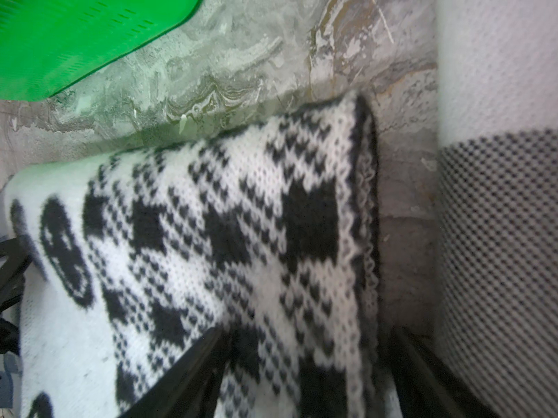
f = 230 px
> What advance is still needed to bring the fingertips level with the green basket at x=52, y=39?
About 0.123 m.
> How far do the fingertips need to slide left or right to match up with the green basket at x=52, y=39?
0.176 m left.
